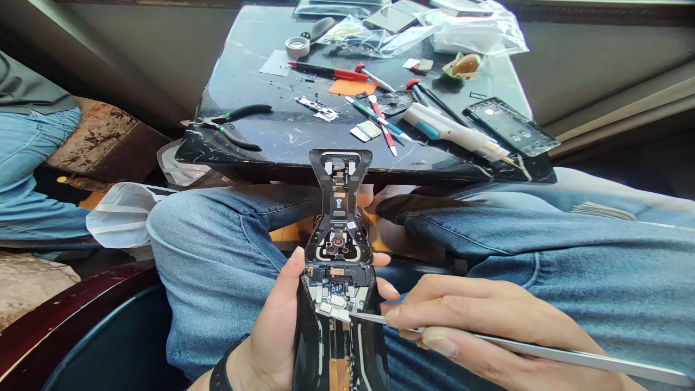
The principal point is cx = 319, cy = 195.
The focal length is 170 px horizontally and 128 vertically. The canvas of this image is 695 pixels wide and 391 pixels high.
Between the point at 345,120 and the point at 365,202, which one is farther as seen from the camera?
the point at 365,202

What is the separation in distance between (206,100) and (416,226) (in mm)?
506

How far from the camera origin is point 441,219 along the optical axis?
31.4 centimetres

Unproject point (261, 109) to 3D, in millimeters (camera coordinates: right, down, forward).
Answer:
(-96, -188, 280)

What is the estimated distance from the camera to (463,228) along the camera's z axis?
0.897ft

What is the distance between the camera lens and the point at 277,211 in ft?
1.135

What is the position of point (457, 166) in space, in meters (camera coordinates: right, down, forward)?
(0.205, -0.057, 0.251)

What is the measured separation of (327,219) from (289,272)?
0.248 ft

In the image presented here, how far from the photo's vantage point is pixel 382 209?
45.4 cm

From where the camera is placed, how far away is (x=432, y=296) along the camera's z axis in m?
0.126

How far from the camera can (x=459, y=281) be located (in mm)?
131

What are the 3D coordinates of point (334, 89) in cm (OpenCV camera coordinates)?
(2.6, -24.7, 29.6)

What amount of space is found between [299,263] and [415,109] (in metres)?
0.320

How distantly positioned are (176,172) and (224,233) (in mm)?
747

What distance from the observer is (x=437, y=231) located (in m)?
0.310

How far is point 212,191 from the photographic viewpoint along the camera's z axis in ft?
0.955

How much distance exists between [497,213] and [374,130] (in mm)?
258

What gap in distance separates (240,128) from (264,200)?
0.557 ft

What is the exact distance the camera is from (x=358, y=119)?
277mm
